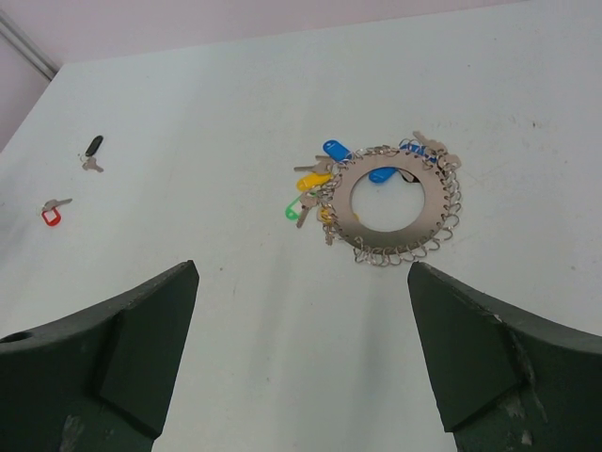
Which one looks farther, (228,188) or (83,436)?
(228,188)

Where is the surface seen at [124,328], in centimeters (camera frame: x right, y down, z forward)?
(-4.5, 2.5, 9.0)

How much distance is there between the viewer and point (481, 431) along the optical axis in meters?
0.090

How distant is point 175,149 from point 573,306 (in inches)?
21.70

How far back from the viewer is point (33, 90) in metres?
0.821

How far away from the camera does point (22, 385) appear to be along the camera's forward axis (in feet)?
0.192

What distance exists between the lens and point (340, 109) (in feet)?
1.718

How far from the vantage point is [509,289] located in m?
0.350

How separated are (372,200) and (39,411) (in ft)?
1.316

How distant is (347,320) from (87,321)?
317 mm

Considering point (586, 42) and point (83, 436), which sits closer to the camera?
point (83, 436)

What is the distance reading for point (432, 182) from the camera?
422 millimetres

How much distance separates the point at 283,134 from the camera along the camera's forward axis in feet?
1.745

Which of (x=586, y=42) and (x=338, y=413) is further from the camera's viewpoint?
(x=586, y=42)

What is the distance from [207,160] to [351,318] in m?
0.323

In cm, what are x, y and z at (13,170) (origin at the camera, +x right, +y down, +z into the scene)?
(-54.7, -10.8, 68.1)

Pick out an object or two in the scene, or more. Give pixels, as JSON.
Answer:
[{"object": "keyring", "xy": [395, 204]}]

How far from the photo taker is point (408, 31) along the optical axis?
22.09 inches
